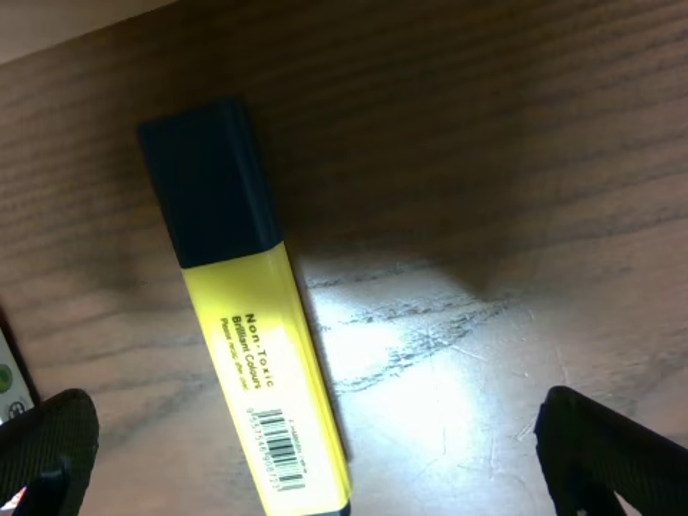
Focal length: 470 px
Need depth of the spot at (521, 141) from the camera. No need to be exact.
I'd say 11 centimeters.
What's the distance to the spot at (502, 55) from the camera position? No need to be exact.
It's about 11 centimeters away.
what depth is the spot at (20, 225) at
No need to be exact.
Estimated at 12 centimeters.
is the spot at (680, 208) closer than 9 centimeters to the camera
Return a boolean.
false
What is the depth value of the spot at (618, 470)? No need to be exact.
About 7 centimeters.
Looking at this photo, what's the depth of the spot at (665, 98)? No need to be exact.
11 centimeters or so.
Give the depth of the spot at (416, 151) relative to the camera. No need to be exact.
I'd say 11 centimeters.
